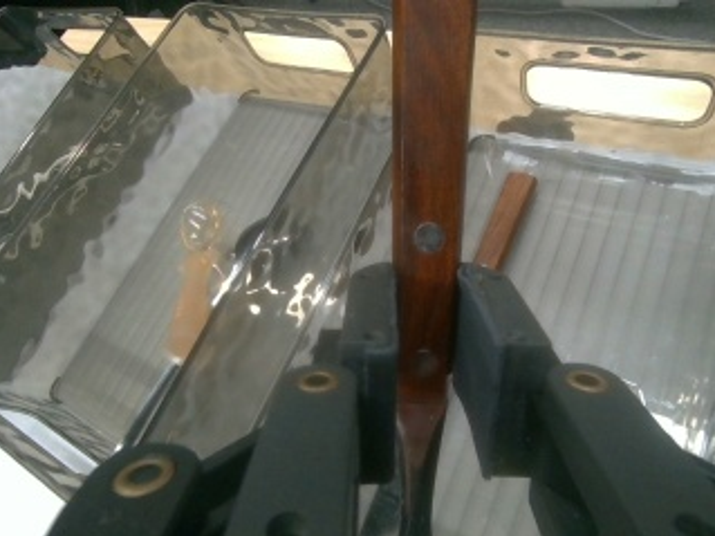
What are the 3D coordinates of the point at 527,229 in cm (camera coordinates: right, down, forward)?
(9.2, -2.0, 25.7)

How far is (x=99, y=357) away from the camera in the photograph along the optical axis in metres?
0.315

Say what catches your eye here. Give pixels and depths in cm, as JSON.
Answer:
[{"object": "wood-handled fork", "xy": [431, 169], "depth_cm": 8.0}]

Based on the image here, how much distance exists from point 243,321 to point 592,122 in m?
0.200

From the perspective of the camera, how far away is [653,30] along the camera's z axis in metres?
1.054

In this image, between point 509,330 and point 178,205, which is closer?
point 509,330

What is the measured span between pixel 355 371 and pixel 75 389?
0.304m

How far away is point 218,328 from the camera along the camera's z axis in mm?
207

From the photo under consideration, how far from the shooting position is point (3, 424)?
232 millimetres

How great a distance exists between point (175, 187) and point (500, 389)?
328 mm

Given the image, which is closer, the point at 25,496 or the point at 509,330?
the point at 509,330

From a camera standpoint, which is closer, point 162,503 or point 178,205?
point 162,503

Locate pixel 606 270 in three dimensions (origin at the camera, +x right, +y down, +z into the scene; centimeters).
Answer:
(12.4, 0.1, 23.5)

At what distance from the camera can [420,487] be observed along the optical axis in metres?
0.095

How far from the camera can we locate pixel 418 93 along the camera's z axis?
0.076m

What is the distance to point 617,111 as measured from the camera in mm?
231

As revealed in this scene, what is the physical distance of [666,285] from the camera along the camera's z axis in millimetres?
223

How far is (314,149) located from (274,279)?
0.064 metres
